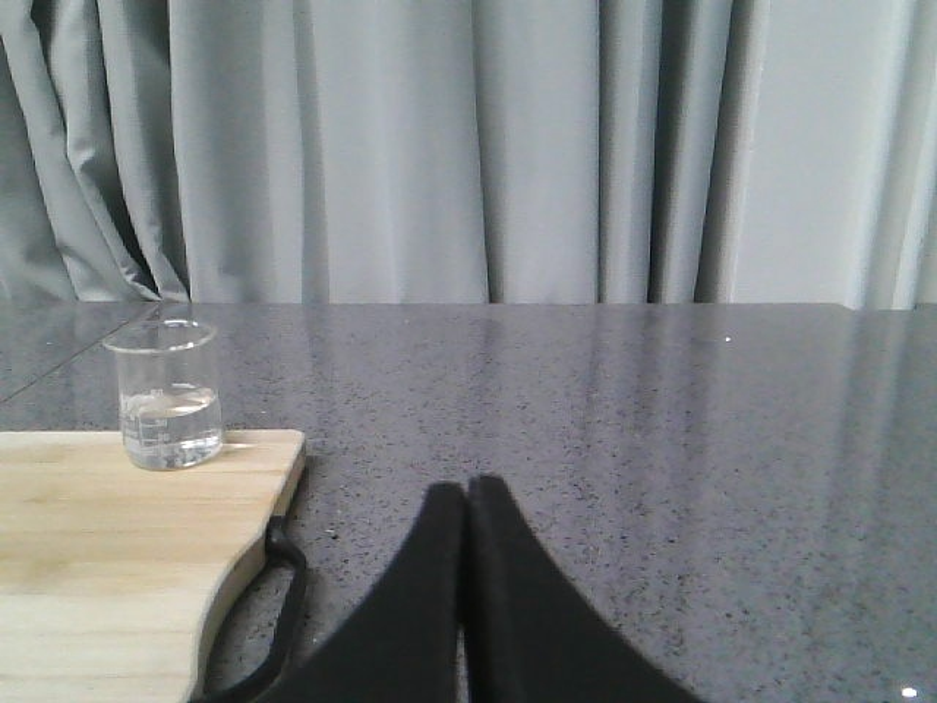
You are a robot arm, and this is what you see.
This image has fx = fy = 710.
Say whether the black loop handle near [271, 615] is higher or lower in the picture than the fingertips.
lower
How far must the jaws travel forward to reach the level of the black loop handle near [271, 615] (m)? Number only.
0.118
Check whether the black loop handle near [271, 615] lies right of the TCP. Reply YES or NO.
NO
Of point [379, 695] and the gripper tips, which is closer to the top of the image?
the gripper tips
